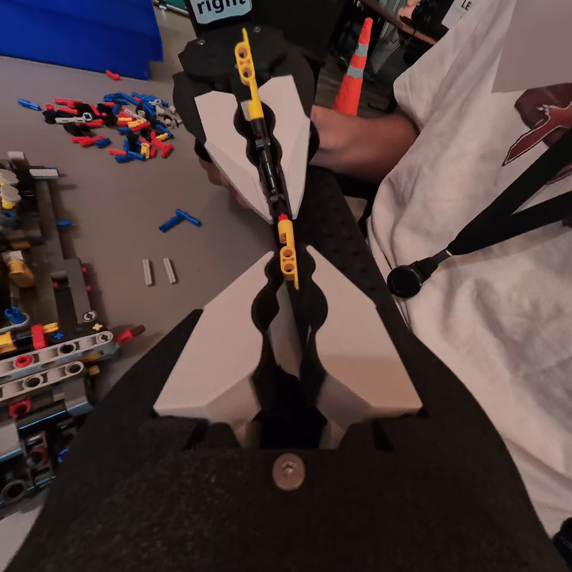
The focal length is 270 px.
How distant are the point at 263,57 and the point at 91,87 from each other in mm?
279

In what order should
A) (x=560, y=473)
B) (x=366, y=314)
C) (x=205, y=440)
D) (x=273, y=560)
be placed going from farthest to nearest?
1. (x=560, y=473)
2. (x=366, y=314)
3. (x=205, y=440)
4. (x=273, y=560)

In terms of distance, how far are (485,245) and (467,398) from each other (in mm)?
193

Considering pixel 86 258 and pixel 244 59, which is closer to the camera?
pixel 244 59

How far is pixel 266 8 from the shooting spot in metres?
0.997

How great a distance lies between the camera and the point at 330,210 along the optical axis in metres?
0.290

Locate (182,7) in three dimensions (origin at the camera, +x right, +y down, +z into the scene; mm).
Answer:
(-221, -598, 582)

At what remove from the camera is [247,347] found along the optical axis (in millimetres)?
81

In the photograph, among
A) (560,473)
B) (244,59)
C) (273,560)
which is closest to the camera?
(273,560)

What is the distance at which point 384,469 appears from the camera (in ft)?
0.163

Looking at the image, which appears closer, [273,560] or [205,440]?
[273,560]

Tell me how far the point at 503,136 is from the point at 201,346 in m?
0.287

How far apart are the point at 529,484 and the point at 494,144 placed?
0.284m

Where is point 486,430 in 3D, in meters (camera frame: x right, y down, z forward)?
(0.045, 0.032, 0.059)

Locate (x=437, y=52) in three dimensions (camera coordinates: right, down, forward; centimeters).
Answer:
(18.2, -27.9, 31.4)

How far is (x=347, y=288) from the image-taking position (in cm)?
10.8

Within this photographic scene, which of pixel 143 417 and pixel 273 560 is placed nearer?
pixel 273 560

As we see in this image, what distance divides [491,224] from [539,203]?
1.27 inches

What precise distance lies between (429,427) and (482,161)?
0.860 feet

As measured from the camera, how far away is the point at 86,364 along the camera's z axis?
15.6 cm

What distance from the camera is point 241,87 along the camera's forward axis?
18.1 cm

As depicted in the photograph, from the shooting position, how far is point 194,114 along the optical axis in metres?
0.166

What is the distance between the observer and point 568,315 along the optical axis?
0.175 meters
